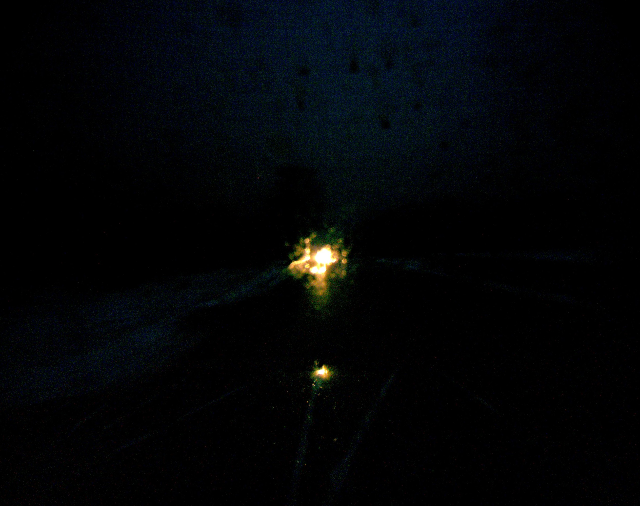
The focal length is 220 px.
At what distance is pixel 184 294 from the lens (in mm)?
11853

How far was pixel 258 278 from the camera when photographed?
16.7 metres

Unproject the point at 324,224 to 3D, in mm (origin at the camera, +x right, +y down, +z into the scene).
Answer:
(547, -5204, 37666)

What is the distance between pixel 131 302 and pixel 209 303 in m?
5.27

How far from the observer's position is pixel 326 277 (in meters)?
14.2

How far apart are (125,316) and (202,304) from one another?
2.47 metres

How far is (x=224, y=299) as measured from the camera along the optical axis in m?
9.11

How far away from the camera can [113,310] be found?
9.01m

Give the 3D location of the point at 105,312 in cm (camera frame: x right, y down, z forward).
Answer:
(-838, 222, 875)

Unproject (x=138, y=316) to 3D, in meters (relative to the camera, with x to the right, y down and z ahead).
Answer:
(-6.39, 2.13, 7.87)

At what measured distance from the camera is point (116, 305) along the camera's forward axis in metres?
10.3

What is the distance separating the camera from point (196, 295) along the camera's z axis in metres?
11.3

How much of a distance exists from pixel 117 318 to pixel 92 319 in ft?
3.43

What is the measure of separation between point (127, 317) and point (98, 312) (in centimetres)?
218

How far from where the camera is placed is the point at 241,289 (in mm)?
12024

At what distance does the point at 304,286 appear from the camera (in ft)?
36.5
